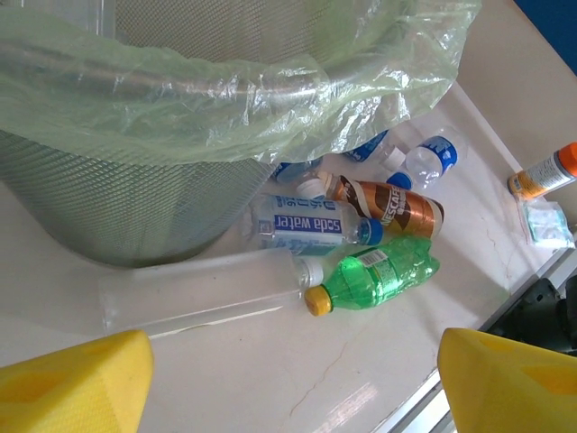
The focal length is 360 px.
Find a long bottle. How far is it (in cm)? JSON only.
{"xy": [309, 227], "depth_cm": 36.3}
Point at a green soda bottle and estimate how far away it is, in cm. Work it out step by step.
Position in the image: (370, 277)
Edge pixels: (361, 252), (380, 303)
Size in pixels = sqrt((380 - 361)**2 + (303 - 252)**2) = 54 px
Physical size ~ 5.6 cm
Distance from the camera = focal length * physical size / size in pixels = 360 * 5.6 / 54 = 37.3 cm
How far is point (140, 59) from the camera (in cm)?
9.5
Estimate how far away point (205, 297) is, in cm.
30.9
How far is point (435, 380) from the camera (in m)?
0.410
